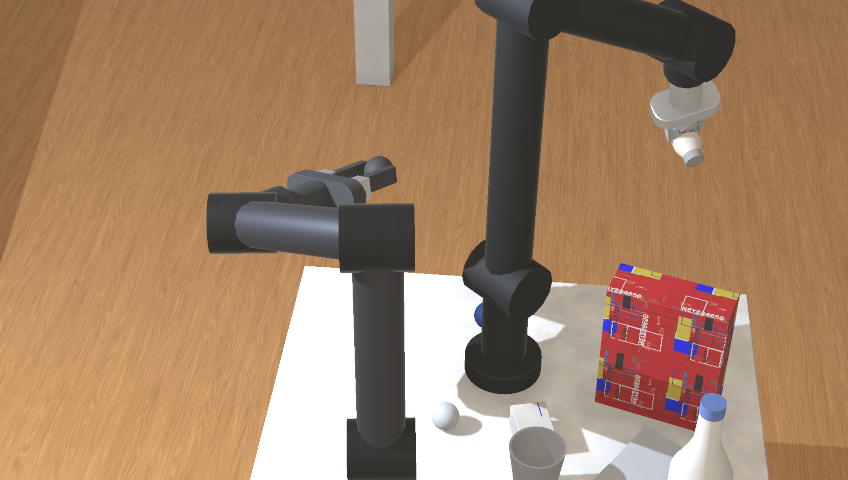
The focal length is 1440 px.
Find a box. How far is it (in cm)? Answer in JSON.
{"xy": [663, 345], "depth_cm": 197.2}
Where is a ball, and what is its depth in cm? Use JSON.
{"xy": [445, 416], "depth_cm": 201.8}
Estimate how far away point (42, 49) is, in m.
4.16
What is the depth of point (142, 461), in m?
2.91
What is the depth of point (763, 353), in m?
3.17
